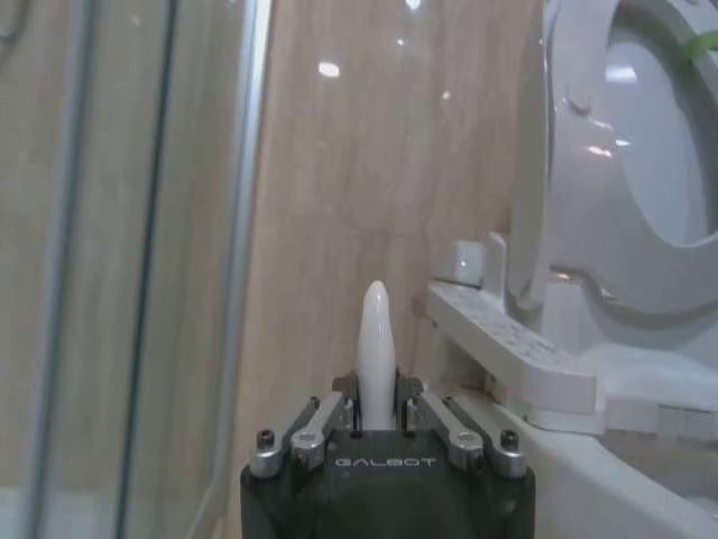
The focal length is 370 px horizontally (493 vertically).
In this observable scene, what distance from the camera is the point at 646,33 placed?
1.862 feet

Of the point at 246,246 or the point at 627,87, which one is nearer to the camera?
the point at 627,87

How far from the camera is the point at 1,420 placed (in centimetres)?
68.5

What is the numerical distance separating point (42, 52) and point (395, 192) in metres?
0.757

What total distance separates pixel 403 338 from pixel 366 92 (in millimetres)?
411

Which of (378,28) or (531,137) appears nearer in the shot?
(531,137)

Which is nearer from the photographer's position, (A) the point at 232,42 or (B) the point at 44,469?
(B) the point at 44,469

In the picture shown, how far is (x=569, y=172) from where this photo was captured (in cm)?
45.5

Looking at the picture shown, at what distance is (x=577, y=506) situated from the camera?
1.097 feet

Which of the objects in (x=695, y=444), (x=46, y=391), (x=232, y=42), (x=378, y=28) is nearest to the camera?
(x=46, y=391)

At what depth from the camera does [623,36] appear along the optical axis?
56.4cm

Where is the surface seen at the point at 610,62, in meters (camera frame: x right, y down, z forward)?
(0.381, -0.246, 0.557)

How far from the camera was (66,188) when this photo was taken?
12.86 inches

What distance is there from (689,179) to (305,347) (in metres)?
0.692

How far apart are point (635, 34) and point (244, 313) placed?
78.9cm

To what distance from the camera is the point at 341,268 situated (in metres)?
0.787

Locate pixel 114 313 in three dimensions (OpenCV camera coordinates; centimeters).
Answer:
(-26.5, 3.1, 38.7)

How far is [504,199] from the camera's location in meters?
0.832

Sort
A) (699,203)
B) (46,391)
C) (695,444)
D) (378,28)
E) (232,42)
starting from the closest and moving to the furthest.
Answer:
(46,391) → (695,444) → (699,203) → (232,42) → (378,28)

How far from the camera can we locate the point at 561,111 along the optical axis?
0.462 meters

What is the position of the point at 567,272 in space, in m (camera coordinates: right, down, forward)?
(0.266, -0.003, 0.475)

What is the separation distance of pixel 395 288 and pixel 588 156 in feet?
1.398

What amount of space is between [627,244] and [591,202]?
0.068m
